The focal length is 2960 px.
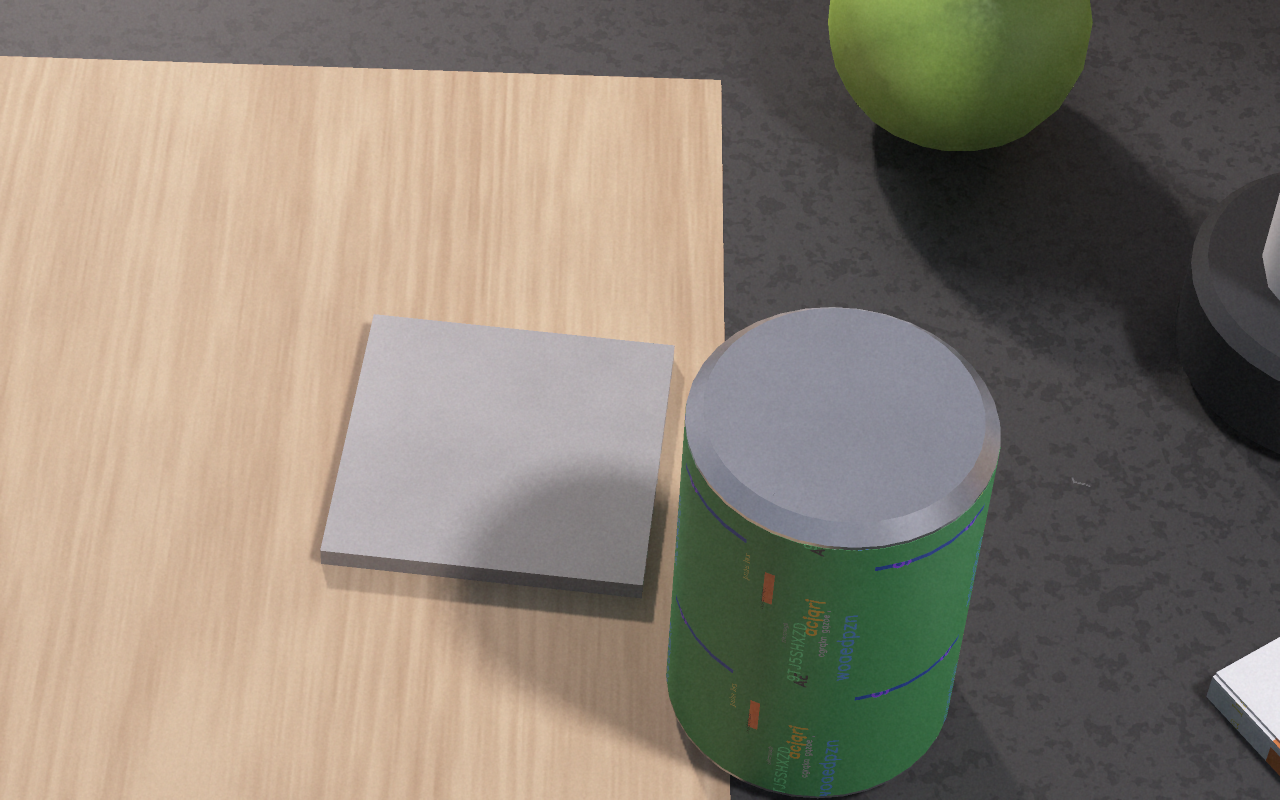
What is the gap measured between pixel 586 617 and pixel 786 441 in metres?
0.122

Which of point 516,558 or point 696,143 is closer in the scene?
point 516,558

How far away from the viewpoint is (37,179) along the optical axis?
34.83 inches

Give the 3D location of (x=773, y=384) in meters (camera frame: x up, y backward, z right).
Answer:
(0.004, -0.695, 0.031)

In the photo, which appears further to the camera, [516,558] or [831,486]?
[516,558]

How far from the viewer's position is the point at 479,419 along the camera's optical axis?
82.2 centimetres

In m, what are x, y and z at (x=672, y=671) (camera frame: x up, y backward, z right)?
(-0.069, -0.753, 0.008)

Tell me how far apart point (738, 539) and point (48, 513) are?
219 mm

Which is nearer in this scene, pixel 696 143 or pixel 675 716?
pixel 675 716

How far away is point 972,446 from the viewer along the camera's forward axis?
685 mm

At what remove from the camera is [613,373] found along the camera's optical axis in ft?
2.738

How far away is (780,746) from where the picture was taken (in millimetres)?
731

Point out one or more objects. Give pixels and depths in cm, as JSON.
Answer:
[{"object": "can", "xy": [826, 547], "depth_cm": 66.9}]

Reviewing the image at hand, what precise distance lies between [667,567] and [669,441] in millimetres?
44

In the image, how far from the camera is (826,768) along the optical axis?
2.414 feet

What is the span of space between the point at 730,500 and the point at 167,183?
0.279m

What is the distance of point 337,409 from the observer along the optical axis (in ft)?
2.722

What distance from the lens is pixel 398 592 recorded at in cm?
78.8
